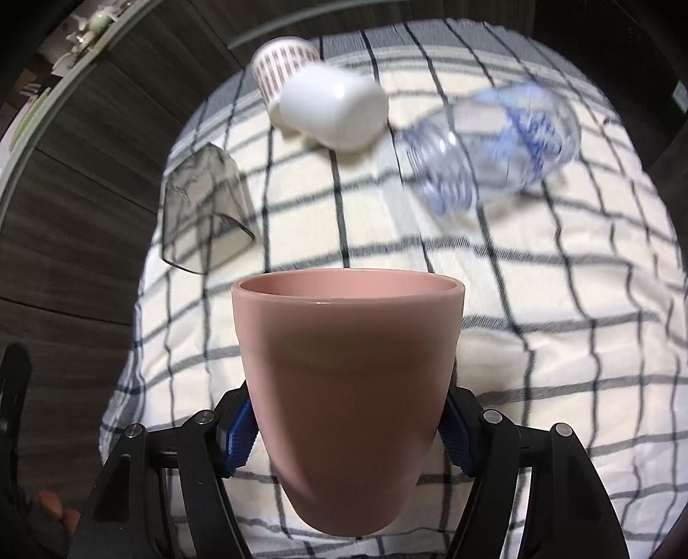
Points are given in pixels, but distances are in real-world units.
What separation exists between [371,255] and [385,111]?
11.4cm

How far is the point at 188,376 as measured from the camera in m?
0.19

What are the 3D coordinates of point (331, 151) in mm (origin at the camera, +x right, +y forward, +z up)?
(-13, 198, 121)

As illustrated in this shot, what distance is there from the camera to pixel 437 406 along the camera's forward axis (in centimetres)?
7.8

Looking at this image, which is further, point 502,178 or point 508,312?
point 508,312

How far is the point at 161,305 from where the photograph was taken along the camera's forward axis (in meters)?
0.22

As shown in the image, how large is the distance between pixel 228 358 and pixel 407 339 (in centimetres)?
16.6

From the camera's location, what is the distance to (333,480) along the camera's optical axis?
7.4 centimetres

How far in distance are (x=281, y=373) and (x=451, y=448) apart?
6.4 cm

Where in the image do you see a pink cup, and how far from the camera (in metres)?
(348, 378), 0.061 metres

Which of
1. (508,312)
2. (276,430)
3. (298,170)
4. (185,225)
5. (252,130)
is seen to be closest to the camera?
(276,430)

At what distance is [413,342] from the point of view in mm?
62

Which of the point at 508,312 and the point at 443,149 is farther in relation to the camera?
the point at 508,312

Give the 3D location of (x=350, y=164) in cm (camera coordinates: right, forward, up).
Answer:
(0.3, 19.0, 10.2)

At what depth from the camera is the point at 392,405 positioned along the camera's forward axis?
0.07 metres

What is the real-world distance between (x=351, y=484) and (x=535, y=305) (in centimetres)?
14.4

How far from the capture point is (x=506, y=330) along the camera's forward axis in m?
0.14

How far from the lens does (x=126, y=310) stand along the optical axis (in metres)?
0.62
